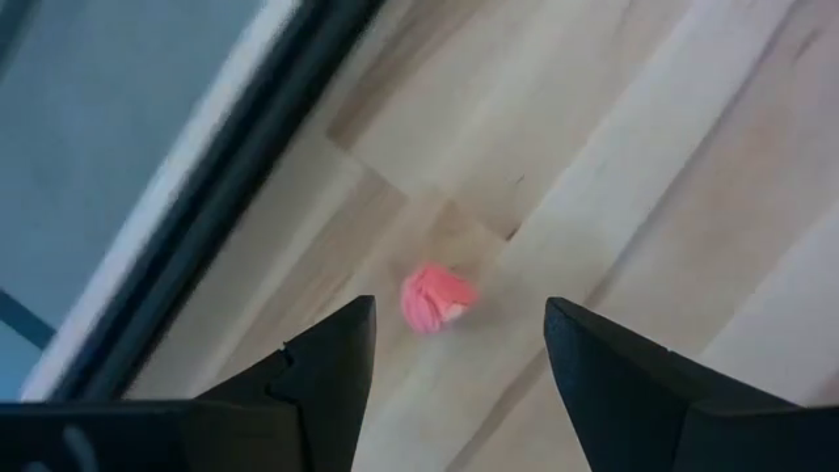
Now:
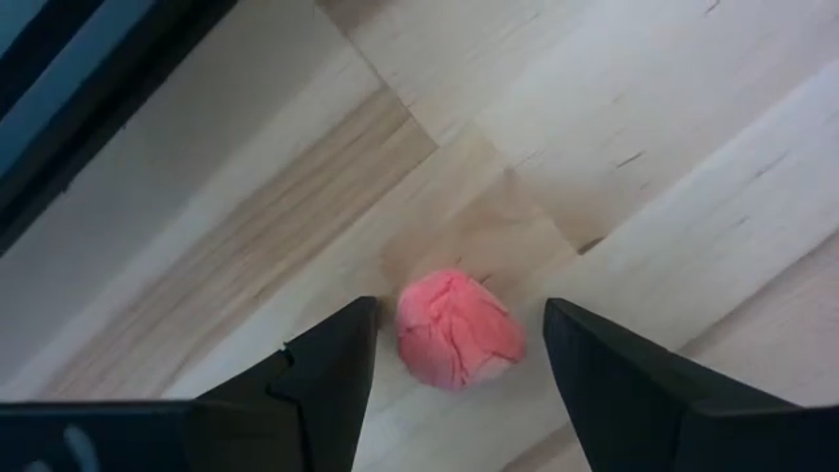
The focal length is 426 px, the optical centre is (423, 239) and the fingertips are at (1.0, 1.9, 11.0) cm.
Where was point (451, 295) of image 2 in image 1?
[427, 277]
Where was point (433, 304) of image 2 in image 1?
[417, 285]
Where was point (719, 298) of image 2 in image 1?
[605, 250]
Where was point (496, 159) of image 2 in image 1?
[441, 197]
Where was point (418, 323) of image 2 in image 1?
[412, 297]
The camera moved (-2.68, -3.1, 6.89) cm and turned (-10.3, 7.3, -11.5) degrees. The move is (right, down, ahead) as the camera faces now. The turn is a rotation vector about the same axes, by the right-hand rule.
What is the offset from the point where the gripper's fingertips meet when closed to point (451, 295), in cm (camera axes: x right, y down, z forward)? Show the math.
Same point in image 1: (427, 277)
Lens distortion: small
With the camera's turn undone = (427, 277) rotated by (10.3, -7.3, 11.5) degrees = (373, 195)
Disparity in y = 195 - 295 = -100 px
Pixels from centre = 195 - 239 = -44 px
Depth = (focal length * move down - pixels from centre * move ahead) / disparity = (426 * (-3.1) - (-44) * 6.89) / (-100) = (-1320.6 - (-303.16)) / (-100) = -1017.44 / (-100) = 10.2 cm
Right of the camera = (x - centre x) * depth / focal length = (451 - 423) * 10.2 / 426 = 0.7 cm
Down from the camera = (y - centre y) * depth / focal length = (295 - 239) * 10.2 / 426 = 1.3 cm
From the fingertips = (right, down, depth) - fingertips = (0.7, 1.3, 10.2) - (1.0, 1.9, 11.0) = (-0.3, -0.6, -0.8) cm
Between the fingers? yes
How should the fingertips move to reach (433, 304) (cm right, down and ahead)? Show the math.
Same point in image 1: (417, 285)
Lens distortion: small
With the camera's turn undone = (417, 285) rotated by (10.3, -7.3, 11.5) degrees = (361, 201)
Disparity in y = 201 - 304 = -103 px
Pixels from centre = 201 - 239 = -38 px
Depth = (focal length * move down - pixels from centre * move ahead) / disparity = (426 * (-3.1) - (-38) * 6.89) / (-103) = (-1320.6 - (-261.82)) / (-103) = -1058.78 / (-103) = 10.3 cm
Right of the camera = (x - centre x) * depth / focal length = (433 - 423) * 10.3 / 426 = 0.2 cm
Down from the camera = (y - centre y) * depth / focal length = (304 - 239) * 10.3 / 426 = 1.6 cm
From the fingertips = (right, down, depth) - fingertips = (0.2, 1.6, 10.3) - (1.0, 1.9, 11.0) = (-0.8, -0.3, -0.7) cm
Between the fingers? yes
